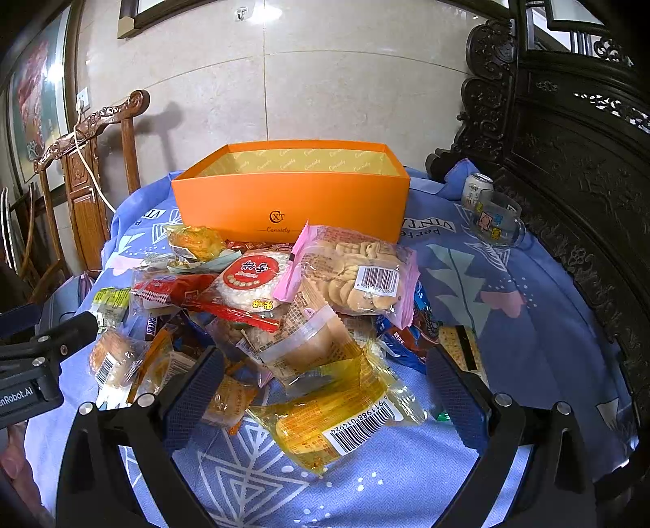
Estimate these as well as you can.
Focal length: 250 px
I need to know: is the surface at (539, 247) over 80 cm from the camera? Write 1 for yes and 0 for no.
0
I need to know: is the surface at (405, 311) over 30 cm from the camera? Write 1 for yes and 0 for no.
0
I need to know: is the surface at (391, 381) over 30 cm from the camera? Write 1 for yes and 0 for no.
0
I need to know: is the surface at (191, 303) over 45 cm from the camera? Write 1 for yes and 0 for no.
0
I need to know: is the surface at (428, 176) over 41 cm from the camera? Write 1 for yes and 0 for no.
1
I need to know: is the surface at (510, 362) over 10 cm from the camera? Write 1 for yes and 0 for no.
1
